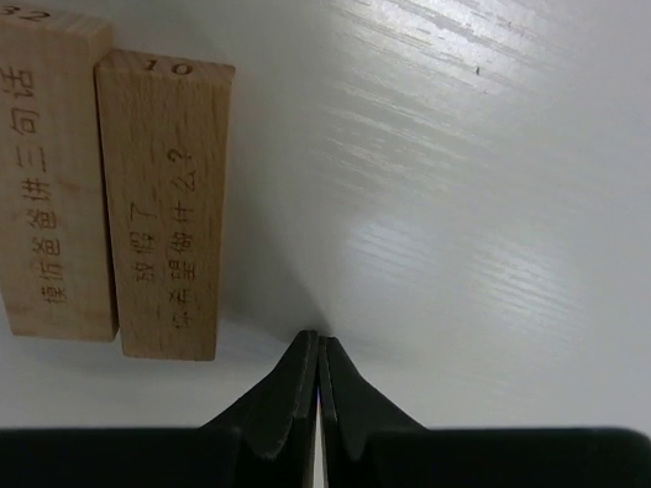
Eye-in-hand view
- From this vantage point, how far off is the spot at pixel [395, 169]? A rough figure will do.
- 5 in
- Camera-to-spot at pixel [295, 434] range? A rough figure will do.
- 3 in
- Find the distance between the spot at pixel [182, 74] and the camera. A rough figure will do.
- 4 in
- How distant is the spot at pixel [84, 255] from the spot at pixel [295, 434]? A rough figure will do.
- 3 in
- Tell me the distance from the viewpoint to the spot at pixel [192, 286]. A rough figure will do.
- 5 in
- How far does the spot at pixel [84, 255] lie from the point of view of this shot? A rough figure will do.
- 4 in
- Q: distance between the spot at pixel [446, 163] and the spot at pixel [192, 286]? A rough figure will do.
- 3 in
